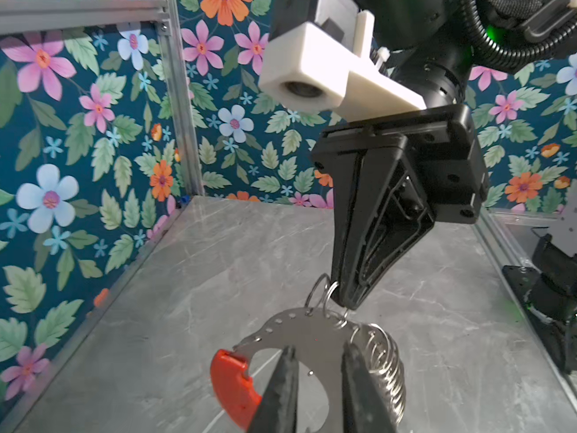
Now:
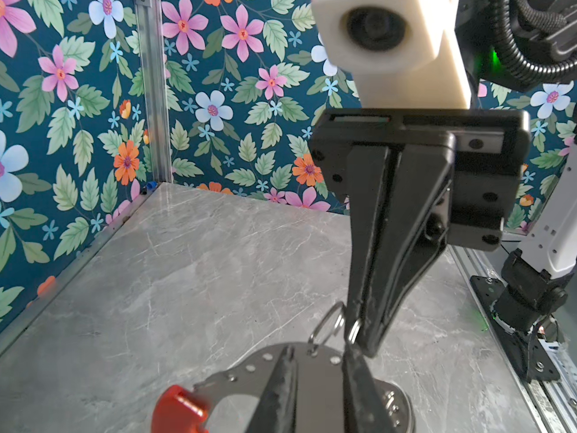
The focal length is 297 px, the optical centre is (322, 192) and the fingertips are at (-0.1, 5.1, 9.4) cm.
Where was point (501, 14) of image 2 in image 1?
[470, 14]
